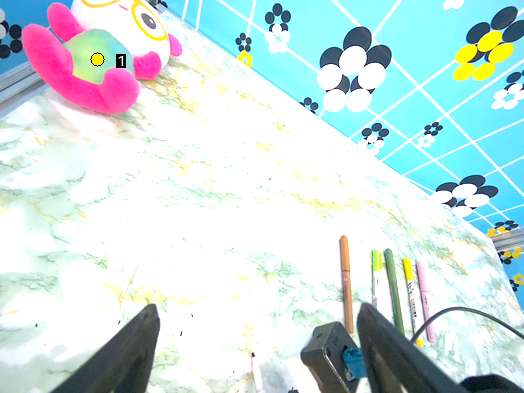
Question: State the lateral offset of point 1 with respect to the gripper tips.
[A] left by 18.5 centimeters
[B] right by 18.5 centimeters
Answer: A

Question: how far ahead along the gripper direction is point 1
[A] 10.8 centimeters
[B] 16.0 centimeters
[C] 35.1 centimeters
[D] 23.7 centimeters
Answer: D

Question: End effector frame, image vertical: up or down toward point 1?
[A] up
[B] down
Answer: A

